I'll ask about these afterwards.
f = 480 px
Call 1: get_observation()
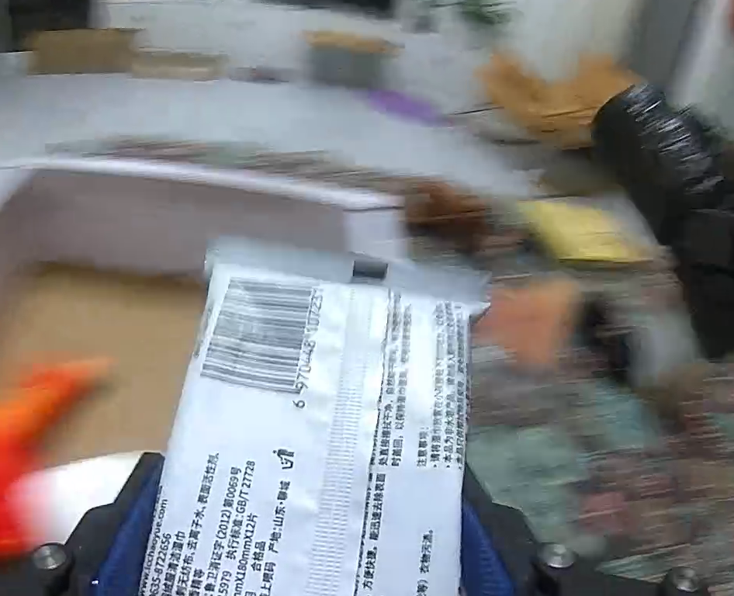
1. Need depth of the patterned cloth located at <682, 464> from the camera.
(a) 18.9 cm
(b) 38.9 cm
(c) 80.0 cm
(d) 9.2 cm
(b) 38.9 cm
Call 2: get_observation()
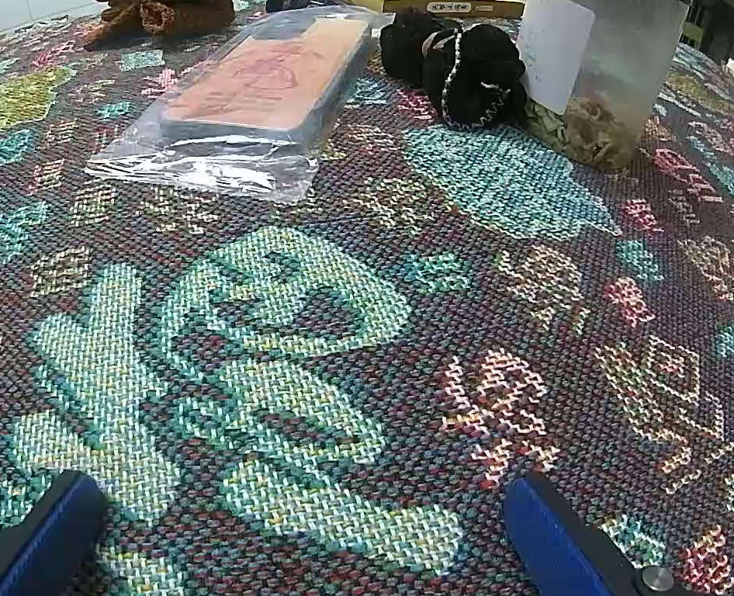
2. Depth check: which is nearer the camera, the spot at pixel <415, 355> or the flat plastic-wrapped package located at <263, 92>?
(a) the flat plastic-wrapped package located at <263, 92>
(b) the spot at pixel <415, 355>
(b) the spot at pixel <415, 355>
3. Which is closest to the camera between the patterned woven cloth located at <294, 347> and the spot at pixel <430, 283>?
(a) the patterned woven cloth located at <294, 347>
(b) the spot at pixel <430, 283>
(a) the patterned woven cloth located at <294, 347>
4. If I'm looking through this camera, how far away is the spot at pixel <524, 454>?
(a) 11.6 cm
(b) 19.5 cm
(a) 11.6 cm
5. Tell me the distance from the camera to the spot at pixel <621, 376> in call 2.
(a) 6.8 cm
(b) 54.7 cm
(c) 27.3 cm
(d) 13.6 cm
(d) 13.6 cm
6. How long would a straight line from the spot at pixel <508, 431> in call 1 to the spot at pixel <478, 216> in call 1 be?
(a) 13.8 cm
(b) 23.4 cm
(b) 23.4 cm
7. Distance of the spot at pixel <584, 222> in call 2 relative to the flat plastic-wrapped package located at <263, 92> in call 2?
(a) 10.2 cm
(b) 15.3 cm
(b) 15.3 cm
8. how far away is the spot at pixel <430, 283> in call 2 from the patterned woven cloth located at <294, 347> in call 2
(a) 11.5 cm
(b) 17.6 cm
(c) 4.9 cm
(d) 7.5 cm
(c) 4.9 cm
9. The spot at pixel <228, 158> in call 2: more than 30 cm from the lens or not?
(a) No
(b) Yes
(a) No
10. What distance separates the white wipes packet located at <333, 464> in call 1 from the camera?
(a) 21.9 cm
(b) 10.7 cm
(b) 10.7 cm
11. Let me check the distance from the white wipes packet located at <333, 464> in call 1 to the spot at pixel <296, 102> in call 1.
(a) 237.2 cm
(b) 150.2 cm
(a) 237.2 cm
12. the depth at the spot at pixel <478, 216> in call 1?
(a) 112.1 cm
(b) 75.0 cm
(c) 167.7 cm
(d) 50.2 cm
(d) 50.2 cm
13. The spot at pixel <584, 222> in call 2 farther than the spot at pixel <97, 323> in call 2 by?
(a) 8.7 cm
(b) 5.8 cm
(b) 5.8 cm
